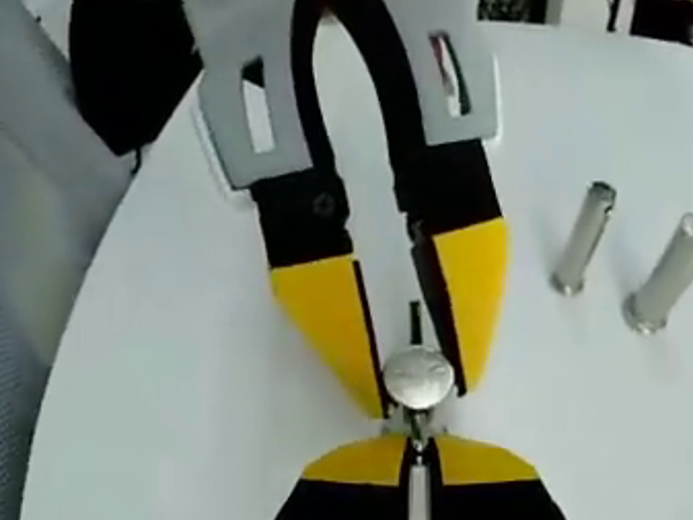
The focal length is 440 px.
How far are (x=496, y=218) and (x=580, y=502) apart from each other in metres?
0.121

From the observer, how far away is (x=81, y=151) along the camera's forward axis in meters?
0.273

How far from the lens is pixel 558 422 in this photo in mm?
157

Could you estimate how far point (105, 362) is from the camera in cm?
19.9

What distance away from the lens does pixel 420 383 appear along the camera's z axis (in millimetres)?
111

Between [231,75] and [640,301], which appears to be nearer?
[231,75]

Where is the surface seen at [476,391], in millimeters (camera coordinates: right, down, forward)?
(54, 56, 173)

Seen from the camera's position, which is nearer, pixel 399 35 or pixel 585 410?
pixel 399 35

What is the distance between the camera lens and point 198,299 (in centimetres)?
22.1

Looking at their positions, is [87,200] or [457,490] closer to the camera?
[457,490]

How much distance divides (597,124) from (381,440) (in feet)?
1.016

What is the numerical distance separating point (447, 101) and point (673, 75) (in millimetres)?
451

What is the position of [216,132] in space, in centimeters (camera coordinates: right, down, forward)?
(-3.3, -3.2, 10.5)

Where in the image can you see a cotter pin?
[416,453]

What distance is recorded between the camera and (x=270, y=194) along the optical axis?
0.105 m

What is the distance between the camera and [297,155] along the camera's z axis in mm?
104

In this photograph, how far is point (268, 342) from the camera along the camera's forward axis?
20.0 cm

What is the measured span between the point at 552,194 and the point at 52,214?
0.327 metres
